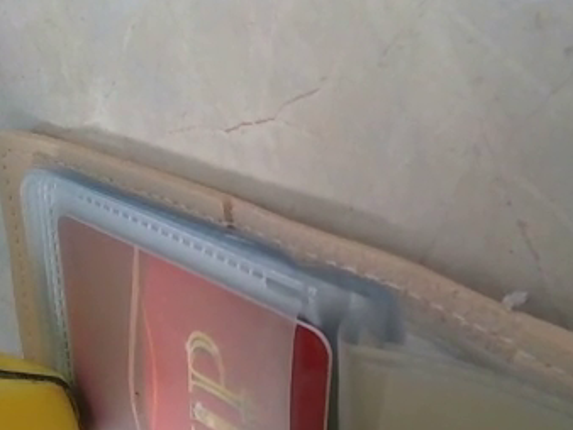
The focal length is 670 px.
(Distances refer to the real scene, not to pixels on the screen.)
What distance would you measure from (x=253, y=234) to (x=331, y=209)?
1.4 centimetres

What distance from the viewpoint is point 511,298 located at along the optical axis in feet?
0.23

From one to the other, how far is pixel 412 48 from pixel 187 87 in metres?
0.04

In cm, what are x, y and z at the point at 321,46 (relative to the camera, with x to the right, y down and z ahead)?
(0.4, -1.9, 7.6)

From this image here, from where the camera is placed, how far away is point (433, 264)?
74 mm

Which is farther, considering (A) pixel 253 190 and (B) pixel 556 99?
(A) pixel 253 190

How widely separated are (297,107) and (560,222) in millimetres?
33

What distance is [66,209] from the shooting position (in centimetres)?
11.9

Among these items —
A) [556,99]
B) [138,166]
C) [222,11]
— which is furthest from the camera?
[138,166]

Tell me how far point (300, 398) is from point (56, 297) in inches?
2.48

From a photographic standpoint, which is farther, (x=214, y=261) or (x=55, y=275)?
(x=55, y=275)

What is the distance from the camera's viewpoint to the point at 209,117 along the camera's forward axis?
0.300 feet

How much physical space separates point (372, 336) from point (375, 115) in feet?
0.09

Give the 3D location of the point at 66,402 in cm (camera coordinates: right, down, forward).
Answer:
(-4.0, 3.4, 12.0)

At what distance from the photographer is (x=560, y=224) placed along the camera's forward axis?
64mm

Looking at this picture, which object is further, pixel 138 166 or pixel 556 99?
pixel 138 166

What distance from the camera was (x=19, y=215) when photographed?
0.441 ft

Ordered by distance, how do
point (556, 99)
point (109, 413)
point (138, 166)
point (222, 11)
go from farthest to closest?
point (109, 413) > point (138, 166) > point (222, 11) > point (556, 99)

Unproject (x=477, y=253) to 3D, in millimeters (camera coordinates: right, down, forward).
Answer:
(20, 4, 70)

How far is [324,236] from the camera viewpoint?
0.273 ft

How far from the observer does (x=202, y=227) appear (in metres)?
0.10

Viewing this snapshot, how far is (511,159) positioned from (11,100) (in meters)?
0.09

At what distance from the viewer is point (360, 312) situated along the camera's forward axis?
0.08 metres
